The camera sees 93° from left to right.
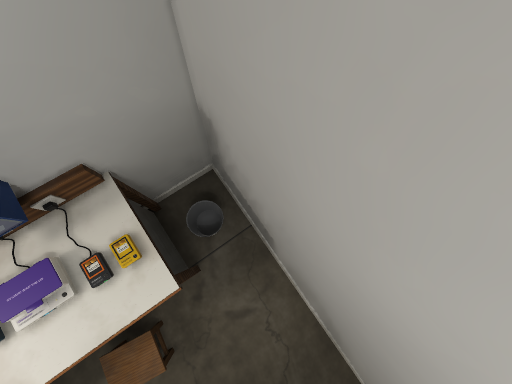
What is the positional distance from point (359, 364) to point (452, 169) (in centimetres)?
157.2

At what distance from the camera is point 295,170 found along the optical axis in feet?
1.896

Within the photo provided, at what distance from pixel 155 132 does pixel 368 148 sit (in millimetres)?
1005

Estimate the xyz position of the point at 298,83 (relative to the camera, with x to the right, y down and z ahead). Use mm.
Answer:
(66, -168, 375)

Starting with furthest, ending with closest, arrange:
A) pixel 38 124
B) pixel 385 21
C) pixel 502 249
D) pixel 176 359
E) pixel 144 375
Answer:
pixel 176 359 > pixel 144 375 > pixel 38 124 > pixel 502 249 > pixel 385 21

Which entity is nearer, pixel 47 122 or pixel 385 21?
pixel 385 21

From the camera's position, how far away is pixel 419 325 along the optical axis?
49.0 centimetres

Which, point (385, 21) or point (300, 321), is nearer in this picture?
point (385, 21)

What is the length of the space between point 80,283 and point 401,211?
1.188m

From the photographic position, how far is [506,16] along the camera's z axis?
0.502 feet

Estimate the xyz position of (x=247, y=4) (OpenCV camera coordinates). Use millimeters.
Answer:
(-13, -287, 371)

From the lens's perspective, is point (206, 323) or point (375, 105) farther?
point (206, 323)

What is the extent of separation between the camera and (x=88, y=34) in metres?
0.595

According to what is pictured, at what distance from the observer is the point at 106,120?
864 millimetres

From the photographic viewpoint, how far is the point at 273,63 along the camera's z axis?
40.2 centimetres

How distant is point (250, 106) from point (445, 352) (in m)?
0.649

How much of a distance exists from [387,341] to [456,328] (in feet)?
1.340

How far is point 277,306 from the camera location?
1753 millimetres

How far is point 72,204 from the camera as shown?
106.5 cm

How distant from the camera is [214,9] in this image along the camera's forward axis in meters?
0.467

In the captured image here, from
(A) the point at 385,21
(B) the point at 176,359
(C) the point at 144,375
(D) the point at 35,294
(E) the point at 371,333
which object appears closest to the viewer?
(A) the point at 385,21

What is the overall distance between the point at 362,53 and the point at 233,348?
1.888 metres

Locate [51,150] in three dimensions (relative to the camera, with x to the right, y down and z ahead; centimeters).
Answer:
(-70.0, -14.2, 83.0)
